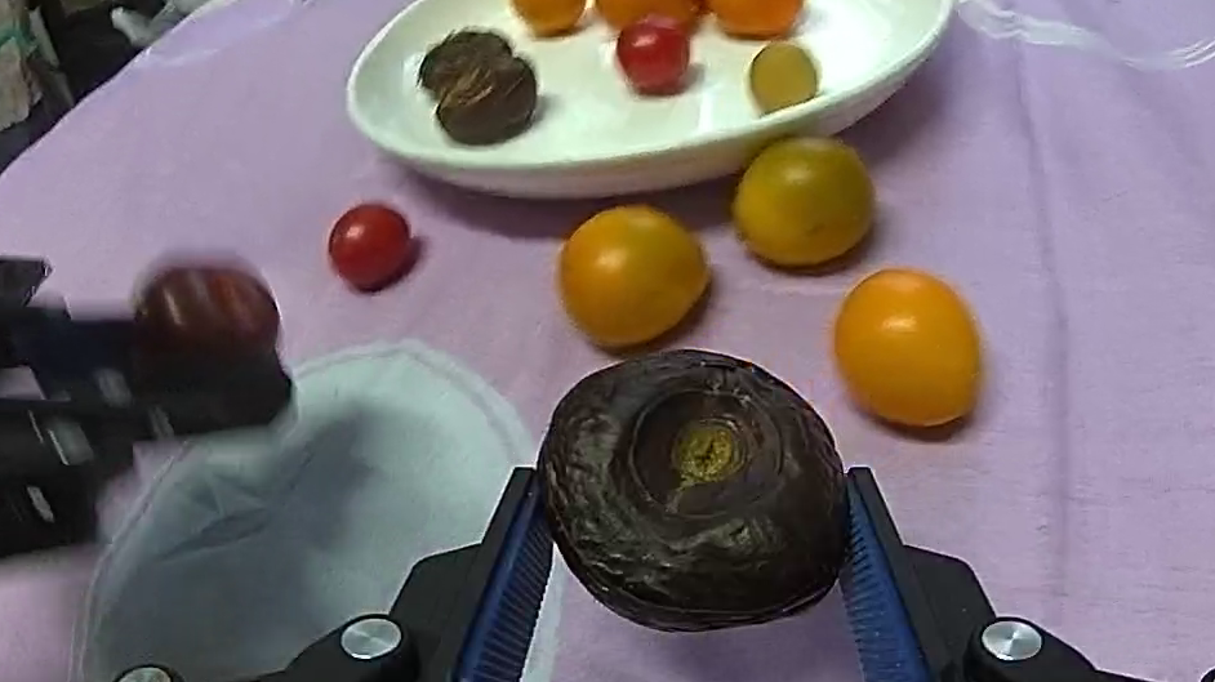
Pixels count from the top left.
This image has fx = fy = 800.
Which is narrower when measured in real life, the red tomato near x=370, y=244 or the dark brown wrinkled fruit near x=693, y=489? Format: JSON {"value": "red tomato"}
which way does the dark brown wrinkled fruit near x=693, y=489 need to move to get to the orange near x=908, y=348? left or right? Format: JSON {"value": "right"}
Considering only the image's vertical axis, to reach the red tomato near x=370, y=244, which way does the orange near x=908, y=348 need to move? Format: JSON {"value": "up"}
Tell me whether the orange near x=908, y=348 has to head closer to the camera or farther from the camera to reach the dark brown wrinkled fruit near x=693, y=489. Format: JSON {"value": "closer"}
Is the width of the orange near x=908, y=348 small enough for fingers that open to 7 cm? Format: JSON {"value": true}
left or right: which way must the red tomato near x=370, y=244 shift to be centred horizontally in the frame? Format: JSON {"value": "right"}
